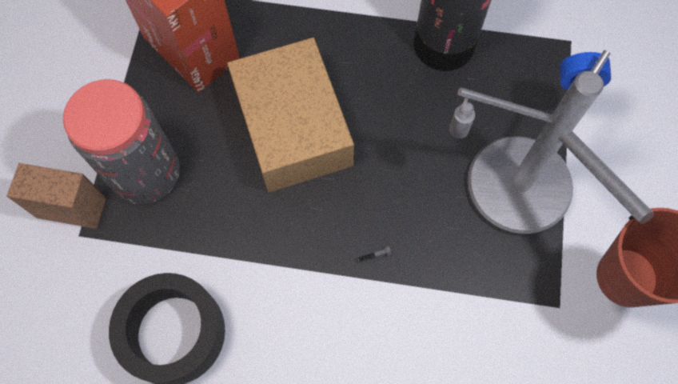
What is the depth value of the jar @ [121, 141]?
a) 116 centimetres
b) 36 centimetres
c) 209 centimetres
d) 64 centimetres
d)
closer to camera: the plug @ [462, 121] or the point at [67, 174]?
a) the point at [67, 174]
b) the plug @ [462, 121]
b)
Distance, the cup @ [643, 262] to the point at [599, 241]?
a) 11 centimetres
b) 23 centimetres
a)
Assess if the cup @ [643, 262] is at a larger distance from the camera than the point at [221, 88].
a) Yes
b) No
b)
